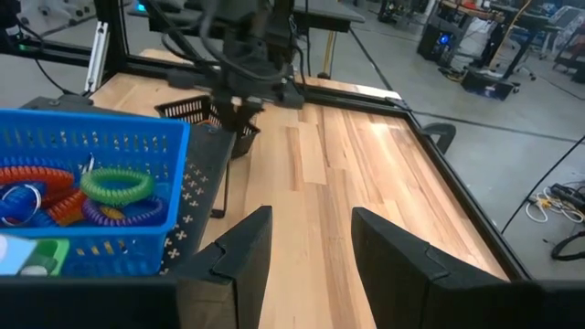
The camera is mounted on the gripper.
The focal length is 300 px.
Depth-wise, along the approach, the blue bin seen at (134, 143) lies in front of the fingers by 13 centimetres.
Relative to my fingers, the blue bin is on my left.
